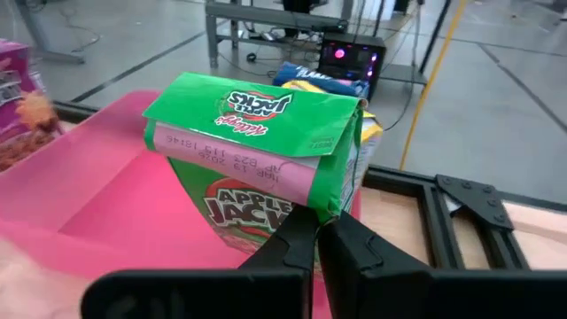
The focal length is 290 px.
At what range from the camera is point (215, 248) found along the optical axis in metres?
0.25

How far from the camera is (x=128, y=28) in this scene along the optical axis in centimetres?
329.4

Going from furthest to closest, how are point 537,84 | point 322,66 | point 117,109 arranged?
1. point 537,84
2. point 322,66
3. point 117,109

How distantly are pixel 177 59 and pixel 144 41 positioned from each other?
0.62 m

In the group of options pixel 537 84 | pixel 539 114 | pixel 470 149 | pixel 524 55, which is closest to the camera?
pixel 470 149

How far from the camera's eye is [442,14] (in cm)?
237.1

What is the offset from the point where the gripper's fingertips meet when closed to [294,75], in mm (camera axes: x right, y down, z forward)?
(-4, -88, 122)

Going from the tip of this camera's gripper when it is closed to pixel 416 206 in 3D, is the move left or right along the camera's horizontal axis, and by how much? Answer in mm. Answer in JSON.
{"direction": "right", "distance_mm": 134}

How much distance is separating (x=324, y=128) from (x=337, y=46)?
224.7 cm

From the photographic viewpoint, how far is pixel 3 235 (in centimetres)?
18.5

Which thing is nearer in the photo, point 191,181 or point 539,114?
point 191,181

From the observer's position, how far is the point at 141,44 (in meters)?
2.94

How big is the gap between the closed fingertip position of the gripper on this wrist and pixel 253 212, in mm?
29

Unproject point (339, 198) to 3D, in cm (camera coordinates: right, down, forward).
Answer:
(1.7, 1.2, 9.2)

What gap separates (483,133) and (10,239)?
8.607 ft

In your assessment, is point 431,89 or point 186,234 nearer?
point 186,234

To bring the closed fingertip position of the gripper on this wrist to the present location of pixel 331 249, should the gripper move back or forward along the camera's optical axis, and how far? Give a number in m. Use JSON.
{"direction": "back", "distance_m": 0.029}

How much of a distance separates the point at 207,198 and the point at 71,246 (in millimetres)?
112

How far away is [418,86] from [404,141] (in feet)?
3.49

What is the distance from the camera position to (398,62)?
289.8 cm

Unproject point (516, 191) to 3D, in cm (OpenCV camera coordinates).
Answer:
(136.2, 17.9, 167.1)

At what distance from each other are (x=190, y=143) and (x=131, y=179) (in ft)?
0.79

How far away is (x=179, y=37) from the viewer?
10.549 feet

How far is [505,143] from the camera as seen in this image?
6.856 feet

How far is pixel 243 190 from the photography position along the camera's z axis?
11.4cm

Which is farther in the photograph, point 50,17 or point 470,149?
point 50,17

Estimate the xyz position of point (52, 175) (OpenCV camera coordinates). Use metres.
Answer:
(-0.196, 0.012, 0.238)
